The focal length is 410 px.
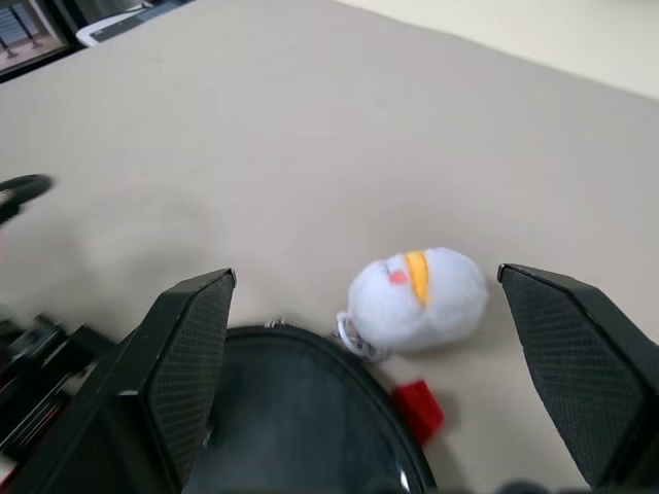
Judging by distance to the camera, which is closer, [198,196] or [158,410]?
[158,410]

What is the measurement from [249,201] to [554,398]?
244 mm

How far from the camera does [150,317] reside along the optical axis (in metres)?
0.074

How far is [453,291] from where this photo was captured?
19.4 centimetres

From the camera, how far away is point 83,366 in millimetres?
193

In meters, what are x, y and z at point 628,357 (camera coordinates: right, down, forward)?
(0.048, 0.018, 0.064)

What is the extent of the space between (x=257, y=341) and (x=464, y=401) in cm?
11.0

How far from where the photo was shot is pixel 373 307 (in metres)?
0.199

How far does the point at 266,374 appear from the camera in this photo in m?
0.210

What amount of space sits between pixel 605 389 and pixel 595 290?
0.068 ft

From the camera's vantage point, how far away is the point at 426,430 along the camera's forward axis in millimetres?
181

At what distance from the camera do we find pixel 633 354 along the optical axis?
0.210 ft

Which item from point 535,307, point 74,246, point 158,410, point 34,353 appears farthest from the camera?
point 74,246

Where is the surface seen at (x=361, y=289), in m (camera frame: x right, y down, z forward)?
(0.019, 0.022, 0.207)

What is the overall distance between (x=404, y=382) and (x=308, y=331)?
5.6 centimetres

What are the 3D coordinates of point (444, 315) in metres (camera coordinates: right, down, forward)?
(0.057, 0.033, 0.192)

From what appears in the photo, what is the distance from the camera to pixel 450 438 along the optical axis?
0.605 feet

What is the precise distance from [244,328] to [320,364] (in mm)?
48

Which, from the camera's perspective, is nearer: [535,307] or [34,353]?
[535,307]

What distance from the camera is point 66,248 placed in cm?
27.8

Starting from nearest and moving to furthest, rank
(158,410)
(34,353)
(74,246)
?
1. (158,410)
2. (34,353)
3. (74,246)
